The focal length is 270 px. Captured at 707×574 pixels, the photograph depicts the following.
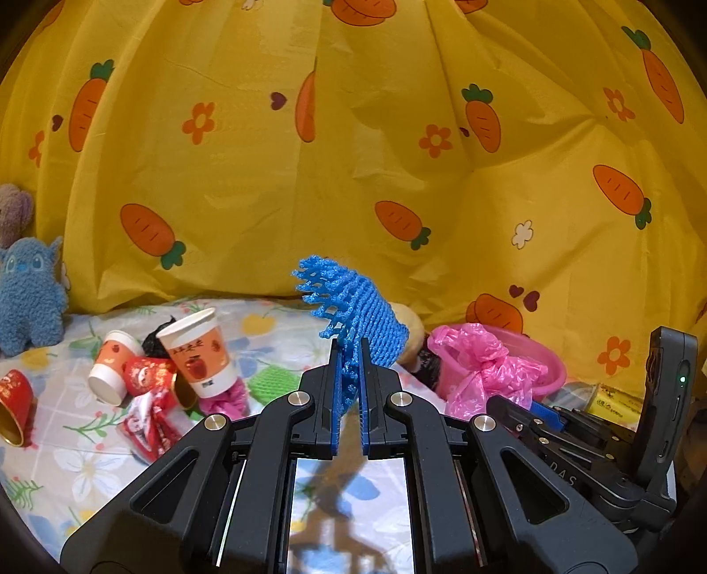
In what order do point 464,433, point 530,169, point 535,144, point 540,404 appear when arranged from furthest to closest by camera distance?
point 530,169, point 535,144, point 540,404, point 464,433

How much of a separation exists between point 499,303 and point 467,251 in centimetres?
16.4

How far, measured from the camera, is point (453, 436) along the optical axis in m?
0.065

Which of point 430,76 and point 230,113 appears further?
point 430,76

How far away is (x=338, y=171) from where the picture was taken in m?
0.528

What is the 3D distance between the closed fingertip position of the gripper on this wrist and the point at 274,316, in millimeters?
390

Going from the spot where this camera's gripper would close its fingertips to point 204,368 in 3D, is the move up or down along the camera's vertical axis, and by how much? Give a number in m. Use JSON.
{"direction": "down", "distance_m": 0.051}

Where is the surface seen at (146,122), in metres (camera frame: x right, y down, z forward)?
(-0.373, -0.291, 0.321)

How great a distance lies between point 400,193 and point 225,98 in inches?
16.99

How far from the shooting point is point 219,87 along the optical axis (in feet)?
1.116

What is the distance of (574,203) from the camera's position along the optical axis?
1.314 feet

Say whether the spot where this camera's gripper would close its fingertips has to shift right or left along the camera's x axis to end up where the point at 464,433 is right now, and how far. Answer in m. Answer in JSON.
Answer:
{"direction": "right", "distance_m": 0.034}

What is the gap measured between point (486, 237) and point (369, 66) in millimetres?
490

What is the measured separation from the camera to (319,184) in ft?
1.489

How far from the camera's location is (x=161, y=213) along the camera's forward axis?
0.409 metres

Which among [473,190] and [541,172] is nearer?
[541,172]

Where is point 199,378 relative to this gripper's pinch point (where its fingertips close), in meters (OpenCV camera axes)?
(-0.149, 0.062, 0.095)

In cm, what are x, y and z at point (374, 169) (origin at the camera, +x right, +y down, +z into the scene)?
(5.6, -25.1, 56.8)

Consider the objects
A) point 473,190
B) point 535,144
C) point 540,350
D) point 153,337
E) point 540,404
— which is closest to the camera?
point 540,404

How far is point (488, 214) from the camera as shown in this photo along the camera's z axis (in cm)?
59.8

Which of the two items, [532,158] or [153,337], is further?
[532,158]

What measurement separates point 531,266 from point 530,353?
0.634 feet

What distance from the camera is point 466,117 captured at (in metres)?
0.491

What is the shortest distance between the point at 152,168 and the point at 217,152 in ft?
0.464

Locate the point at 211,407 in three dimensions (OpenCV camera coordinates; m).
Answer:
(-0.151, 0.138, 0.243)

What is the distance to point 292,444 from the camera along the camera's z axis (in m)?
0.063

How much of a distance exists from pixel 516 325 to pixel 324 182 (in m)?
0.540
